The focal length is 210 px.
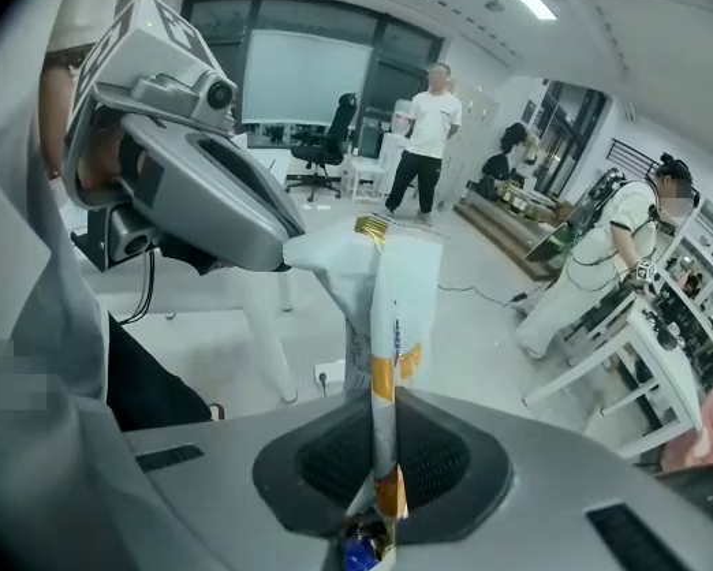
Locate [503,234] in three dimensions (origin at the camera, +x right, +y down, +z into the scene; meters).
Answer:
(2.071, -0.749, 2.470)

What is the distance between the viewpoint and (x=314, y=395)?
0.848 m

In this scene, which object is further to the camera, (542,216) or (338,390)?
(542,216)

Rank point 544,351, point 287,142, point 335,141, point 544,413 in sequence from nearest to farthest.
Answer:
point 544,413
point 544,351
point 335,141
point 287,142

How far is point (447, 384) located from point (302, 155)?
98.53 inches

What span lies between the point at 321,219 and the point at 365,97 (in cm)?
218.2

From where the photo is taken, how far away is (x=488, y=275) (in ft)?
5.845

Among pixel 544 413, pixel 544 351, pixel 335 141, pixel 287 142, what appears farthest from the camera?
pixel 287 142

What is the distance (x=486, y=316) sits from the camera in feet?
4.461

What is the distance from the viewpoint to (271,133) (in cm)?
251.7

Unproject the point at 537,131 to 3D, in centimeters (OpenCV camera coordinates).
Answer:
(395.3, -357.5, 298.0)

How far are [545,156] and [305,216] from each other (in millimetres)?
6043

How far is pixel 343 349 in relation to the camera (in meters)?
1.033

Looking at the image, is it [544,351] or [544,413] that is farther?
[544,351]

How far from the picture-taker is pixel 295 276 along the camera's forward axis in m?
1.372

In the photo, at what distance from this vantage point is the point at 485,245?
231.2cm

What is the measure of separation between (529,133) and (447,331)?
424.9 cm

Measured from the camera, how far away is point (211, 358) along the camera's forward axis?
87.5cm

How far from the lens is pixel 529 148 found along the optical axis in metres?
2.740

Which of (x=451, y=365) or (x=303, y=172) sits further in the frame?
(x=303, y=172)

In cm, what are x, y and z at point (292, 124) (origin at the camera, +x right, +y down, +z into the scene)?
(-96.6, -226.5, 252.2)

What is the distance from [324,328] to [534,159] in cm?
504.9

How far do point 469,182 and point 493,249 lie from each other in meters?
1.907
